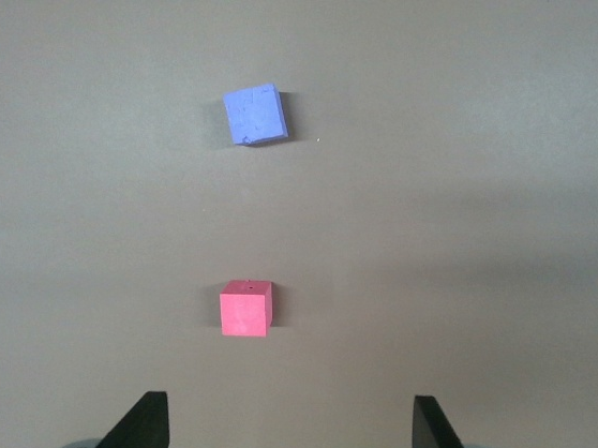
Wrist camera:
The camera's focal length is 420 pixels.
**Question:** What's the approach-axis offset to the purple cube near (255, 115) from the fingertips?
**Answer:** Around 344 millimeters

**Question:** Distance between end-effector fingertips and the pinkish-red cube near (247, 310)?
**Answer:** Around 393 millimeters

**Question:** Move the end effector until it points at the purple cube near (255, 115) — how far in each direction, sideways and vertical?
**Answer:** Left 63 millimeters / up 206 millimeters

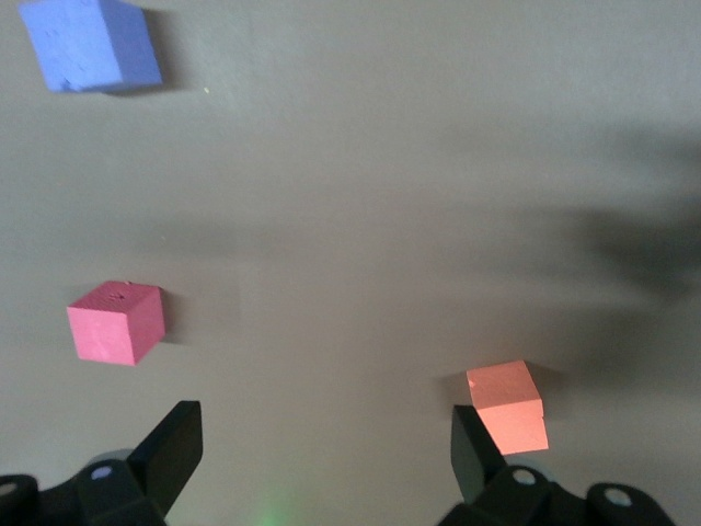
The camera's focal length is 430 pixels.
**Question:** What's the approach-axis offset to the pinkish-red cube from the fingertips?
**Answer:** Around 234 millimeters

